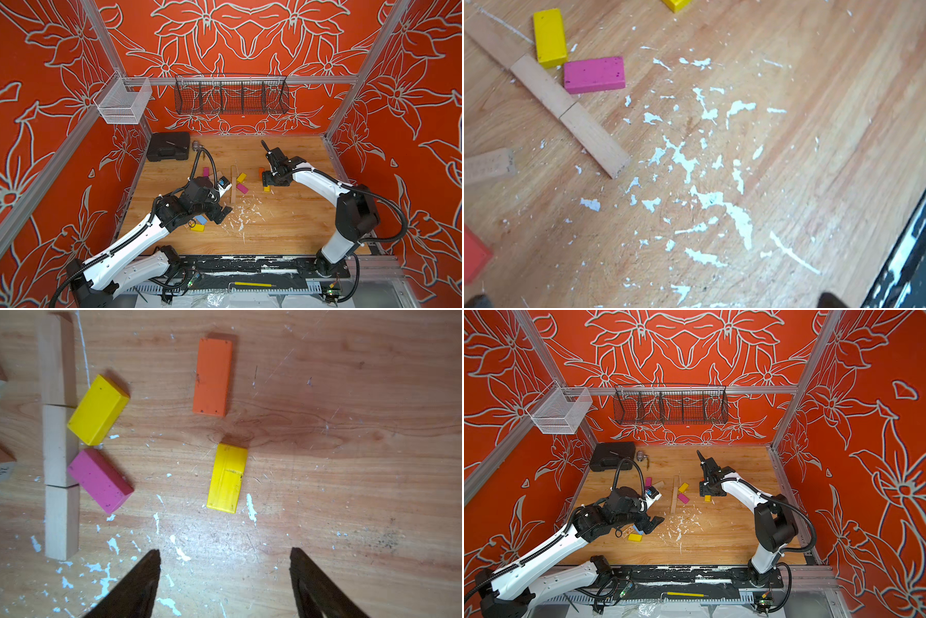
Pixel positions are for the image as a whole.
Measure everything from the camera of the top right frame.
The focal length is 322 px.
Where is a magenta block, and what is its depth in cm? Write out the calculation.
Location: (594, 74)
Edges: (563, 79), (624, 72)
Apparent span = √((624 - 563)² + (79 - 72)²) = 61 px
Physical span ≈ 6.1 cm
Depth = focal length × physical span / apparent span = 322 × 6.1 / 61 = 32.2 cm
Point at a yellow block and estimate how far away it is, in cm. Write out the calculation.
Location: (549, 37)
Edges: (545, 10), (554, 68)
Apparent span = √((554 - 545)² + (68 - 10)²) = 59 px
Physical span ≈ 6.2 cm
Depth = focal length × physical span / apparent span = 322 × 6.2 / 59 = 33.8 cm
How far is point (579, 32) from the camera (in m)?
0.357
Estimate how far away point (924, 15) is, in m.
0.367
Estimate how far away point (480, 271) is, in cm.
28.1
